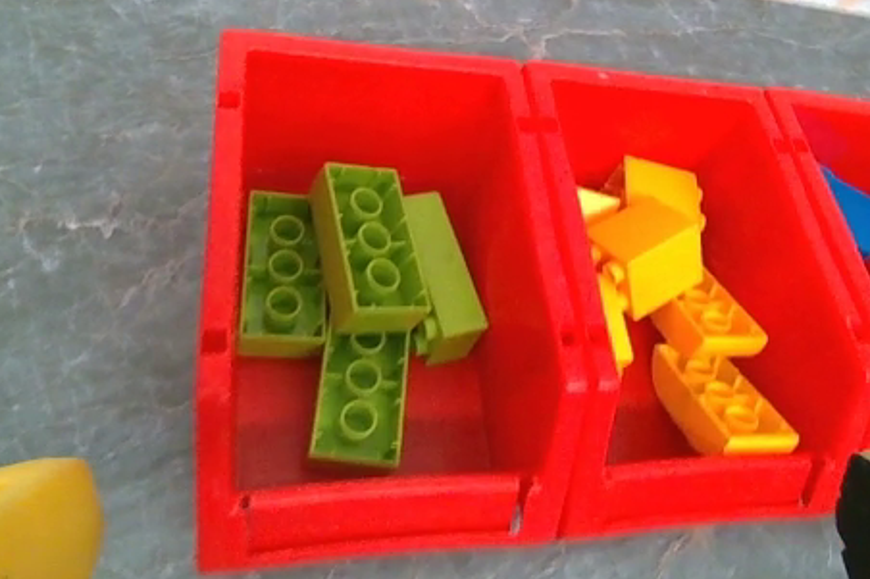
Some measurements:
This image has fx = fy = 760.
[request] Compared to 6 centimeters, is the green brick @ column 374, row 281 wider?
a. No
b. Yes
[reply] a. No
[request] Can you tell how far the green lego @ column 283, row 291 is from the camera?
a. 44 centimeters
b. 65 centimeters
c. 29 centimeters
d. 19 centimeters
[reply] c. 29 centimeters
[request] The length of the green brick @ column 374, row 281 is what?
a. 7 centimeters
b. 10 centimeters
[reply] a. 7 centimeters
